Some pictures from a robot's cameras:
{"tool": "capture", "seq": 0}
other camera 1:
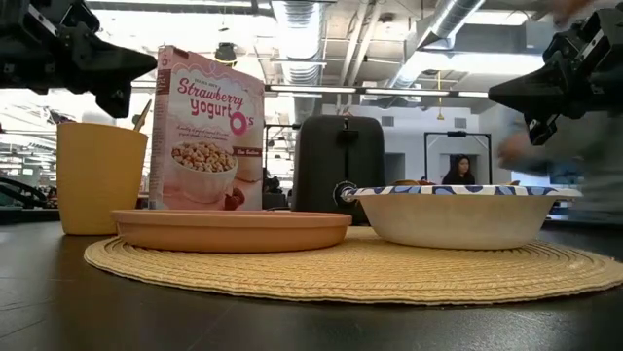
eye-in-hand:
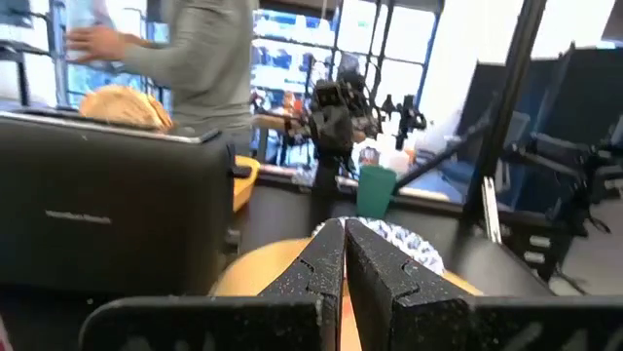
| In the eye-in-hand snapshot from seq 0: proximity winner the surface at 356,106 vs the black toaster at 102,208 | The black toaster at 102,208. |
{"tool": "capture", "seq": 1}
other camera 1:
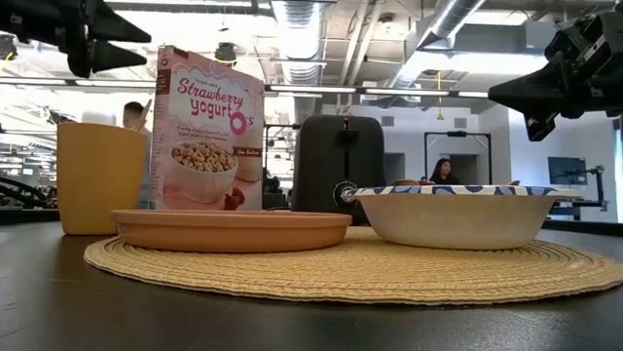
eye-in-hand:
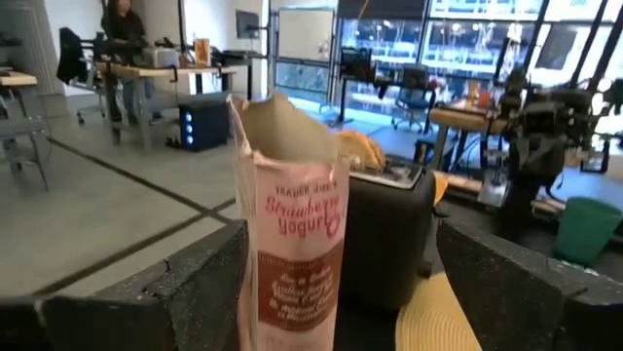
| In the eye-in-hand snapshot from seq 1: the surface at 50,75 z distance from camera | 4.0 m. |
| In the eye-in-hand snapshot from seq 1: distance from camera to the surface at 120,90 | 3.3 m. |
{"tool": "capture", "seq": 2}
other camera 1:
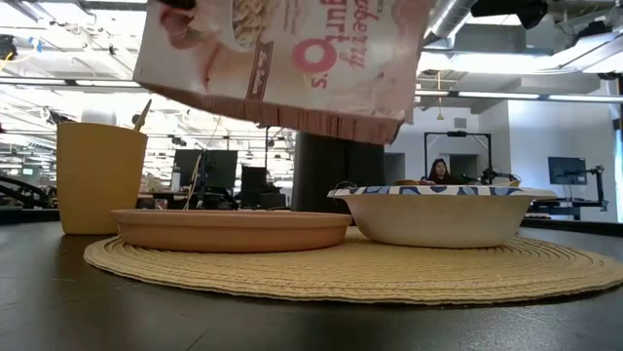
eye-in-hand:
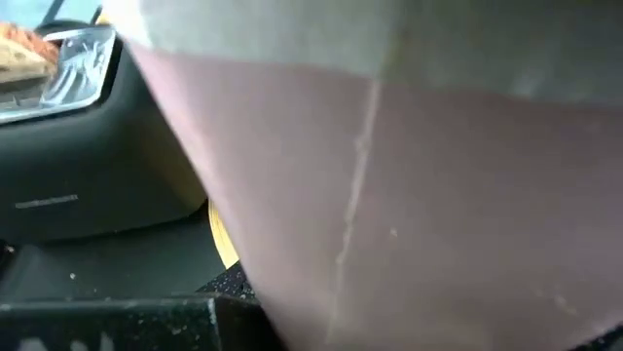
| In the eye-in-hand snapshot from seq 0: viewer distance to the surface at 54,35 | 3.6 m. |
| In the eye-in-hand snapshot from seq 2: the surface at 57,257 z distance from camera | 0.4 m. |
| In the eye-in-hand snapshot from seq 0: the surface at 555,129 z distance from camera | 2.9 m. |
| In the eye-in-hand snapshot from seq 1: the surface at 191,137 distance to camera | 3.3 m. |
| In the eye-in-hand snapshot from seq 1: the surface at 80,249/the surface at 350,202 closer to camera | The surface at 350,202. |
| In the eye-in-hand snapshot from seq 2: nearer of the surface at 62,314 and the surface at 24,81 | The surface at 62,314. |
